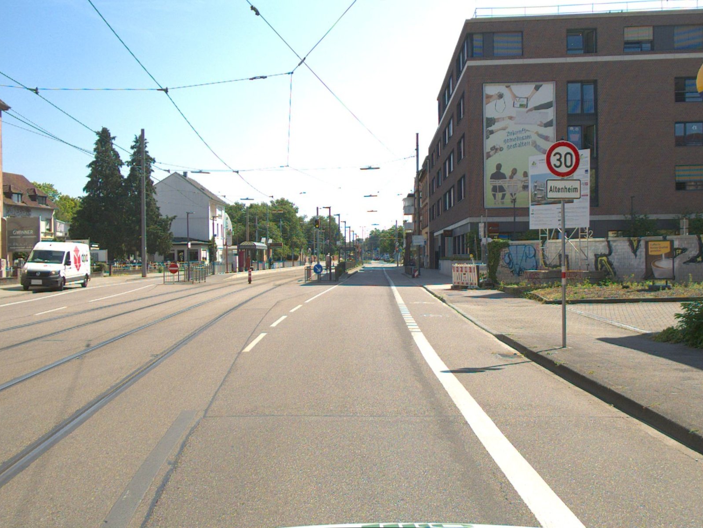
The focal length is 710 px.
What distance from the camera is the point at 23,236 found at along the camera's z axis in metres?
48.6

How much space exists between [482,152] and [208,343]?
39.4 metres

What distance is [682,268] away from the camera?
26174 mm

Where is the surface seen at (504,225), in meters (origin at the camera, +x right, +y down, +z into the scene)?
(10.82, -2.60, 49.75)

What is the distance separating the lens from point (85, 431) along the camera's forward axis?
664 centimetres

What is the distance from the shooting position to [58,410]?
7.51 metres

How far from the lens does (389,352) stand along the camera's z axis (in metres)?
12.1

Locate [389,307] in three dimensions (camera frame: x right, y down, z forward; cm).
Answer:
(125, 133, 2286)

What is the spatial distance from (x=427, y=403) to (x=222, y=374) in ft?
10.7

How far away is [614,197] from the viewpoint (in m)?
48.7

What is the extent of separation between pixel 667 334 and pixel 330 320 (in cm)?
795

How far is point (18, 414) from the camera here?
7222 mm

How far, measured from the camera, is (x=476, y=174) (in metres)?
49.9

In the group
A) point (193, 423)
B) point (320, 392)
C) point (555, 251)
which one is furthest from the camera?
point (555, 251)

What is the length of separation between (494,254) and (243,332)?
20.7 m

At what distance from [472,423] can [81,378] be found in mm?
5455

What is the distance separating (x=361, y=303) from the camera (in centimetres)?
2466

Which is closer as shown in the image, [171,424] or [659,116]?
[171,424]

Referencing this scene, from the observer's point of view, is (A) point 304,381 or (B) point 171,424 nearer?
(B) point 171,424

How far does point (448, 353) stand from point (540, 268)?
20.7 m

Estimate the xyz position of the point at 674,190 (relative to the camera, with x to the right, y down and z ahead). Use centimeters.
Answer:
(2232, -481, 4817)

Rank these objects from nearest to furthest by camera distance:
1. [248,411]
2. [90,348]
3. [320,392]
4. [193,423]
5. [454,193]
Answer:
[193,423], [248,411], [320,392], [90,348], [454,193]

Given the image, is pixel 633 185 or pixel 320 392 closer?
pixel 320 392
